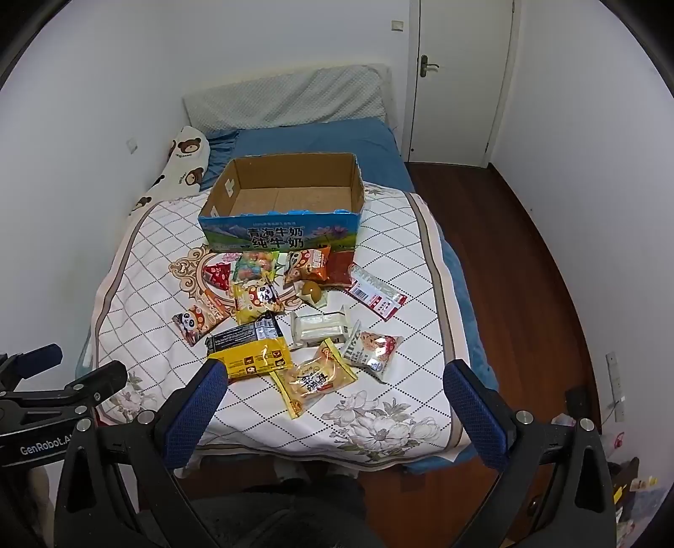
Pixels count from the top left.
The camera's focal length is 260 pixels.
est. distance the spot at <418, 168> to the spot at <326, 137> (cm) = 96
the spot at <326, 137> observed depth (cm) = 155
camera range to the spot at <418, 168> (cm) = 207
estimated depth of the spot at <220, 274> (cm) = 54
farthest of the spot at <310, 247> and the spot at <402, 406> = spot at <310, 247>
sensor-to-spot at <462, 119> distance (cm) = 166
